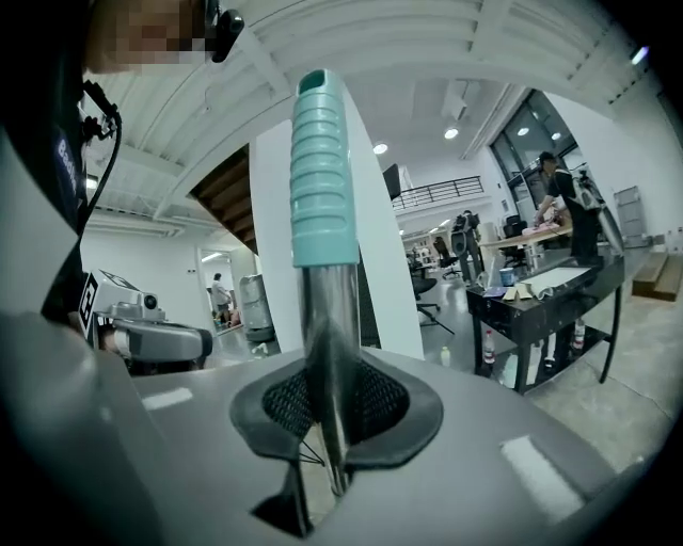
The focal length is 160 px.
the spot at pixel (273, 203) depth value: 1.23 metres
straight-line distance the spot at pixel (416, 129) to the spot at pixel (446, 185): 2.56 metres
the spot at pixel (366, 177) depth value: 0.78 metres
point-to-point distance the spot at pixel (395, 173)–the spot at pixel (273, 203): 1.19 metres
